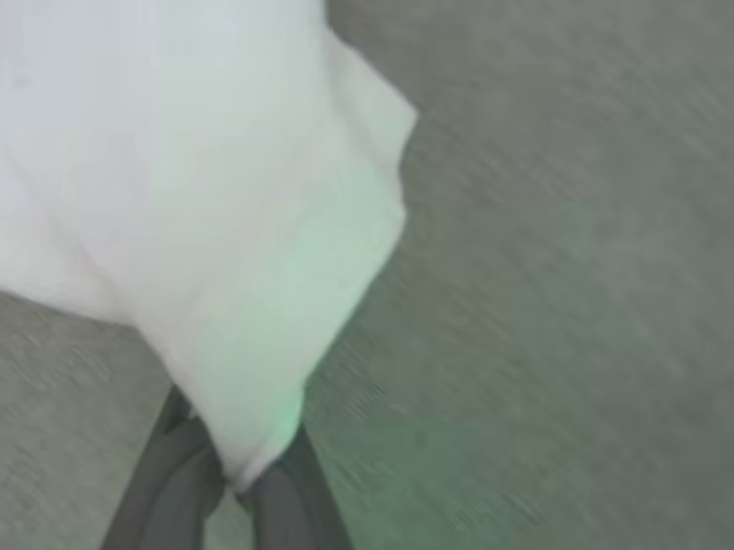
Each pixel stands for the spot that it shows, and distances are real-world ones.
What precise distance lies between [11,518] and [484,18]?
0.177 m

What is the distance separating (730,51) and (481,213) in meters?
0.084

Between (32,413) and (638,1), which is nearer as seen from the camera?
(32,413)

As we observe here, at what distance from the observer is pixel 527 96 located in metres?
0.155

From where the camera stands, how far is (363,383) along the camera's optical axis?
0.470 feet

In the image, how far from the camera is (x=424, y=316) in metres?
0.146

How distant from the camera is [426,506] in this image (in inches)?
5.76

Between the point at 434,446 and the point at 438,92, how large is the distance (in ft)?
0.288

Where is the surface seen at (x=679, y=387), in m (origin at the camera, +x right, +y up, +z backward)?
(0.074, -0.027, -0.160)

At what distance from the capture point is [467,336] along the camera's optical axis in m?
0.148

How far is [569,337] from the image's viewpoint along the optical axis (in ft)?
0.504

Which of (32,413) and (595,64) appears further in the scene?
(595,64)

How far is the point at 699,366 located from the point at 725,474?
27 millimetres

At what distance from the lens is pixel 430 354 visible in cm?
14.6

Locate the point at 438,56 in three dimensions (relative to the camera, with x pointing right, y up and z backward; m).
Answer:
(0.018, 0.056, -0.151)

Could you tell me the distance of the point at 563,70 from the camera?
0.158 metres

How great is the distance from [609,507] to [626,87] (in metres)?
0.105

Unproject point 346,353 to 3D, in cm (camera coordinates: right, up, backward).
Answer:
(-0.6, -1.9, -14.3)

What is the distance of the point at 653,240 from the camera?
16.0 centimetres

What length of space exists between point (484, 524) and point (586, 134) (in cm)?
10.0
